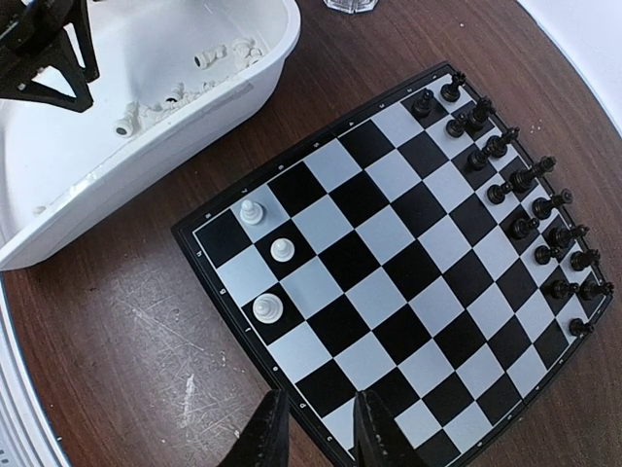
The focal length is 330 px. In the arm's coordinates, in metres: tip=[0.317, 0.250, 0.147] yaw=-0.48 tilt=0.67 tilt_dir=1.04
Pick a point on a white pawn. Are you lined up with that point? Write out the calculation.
White pawn: at (266, 305)
Where the gripper would land, going straight down: (315, 358)
Error right in the image ≈ -0.032 m
Error up in the image ≈ 0.035 m
Image right, in the arm's axes = (cos(yaw), sin(yaw)) = (cos(-0.48), sin(-0.48)) = (0.887, -0.462)
Image up, in the arm's axes = (-sin(yaw), cos(yaw)) = (0.462, 0.887)
Move = error right × image right + error up × image up = -0.032 × (0.887, -0.462) + 0.035 × (0.462, 0.887) = (-0.012, 0.046) m
Goal = tip + move = (0.317, 0.250) + (-0.012, 0.046) = (0.305, 0.296) m
Length of the move = √((-0.012)² + 0.046²) = 0.048 m
Lined up (within 0.02 m)? 0.048 ≥ 0.02, so no
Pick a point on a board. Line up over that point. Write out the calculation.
Board: at (411, 294)
Where the gripper would land, going straight down: (315, 358)
Error right in the image ≈ 0.067 m
Error up in the image ≈ 0.040 m
Image right, in the arm's axes = (cos(yaw), sin(yaw)) = (cos(-0.48), sin(-0.48)) = (0.887, -0.462)
Image up, in the arm's axes = (-sin(yaw), cos(yaw)) = (0.462, 0.887)
Move = error right × image right + error up × image up = 0.067 × (0.887, -0.462) + 0.040 × (0.462, 0.887) = (0.078, 0.005) m
Goal = tip + move = (0.317, 0.250) + (0.078, 0.005) = (0.395, 0.255) m
Length of the move = √(0.078² + 0.005²) = 0.078 m
Lined up before the move (within 0.02 m)? 0.078 ≥ 0.02, so no
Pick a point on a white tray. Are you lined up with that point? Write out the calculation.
White tray: at (68, 170)
Where the gripper would land, going straight down: (315, 358)
Error right in the image ≈ -0.231 m
Error up in the image ≈ 0.151 m
Image right, in the arm's axes = (cos(yaw), sin(yaw)) = (cos(-0.48), sin(-0.48)) = (0.887, -0.462)
Image up, in the arm's axes = (-sin(yaw), cos(yaw)) = (0.462, 0.887)
Move = error right × image right + error up × image up = -0.231 × (0.887, -0.462) + 0.151 × (0.462, 0.887) = (-0.135, 0.241) m
Goal = tip + move = (0.317, 0.250) + (-0.135, 0.241) = (0.182, 0.491) m
Length of the move = √((-0.135)² + 0.241²) = 0.276 m
Lined up (within 0.02 m)? 0.276 ≥ 0.02, so no
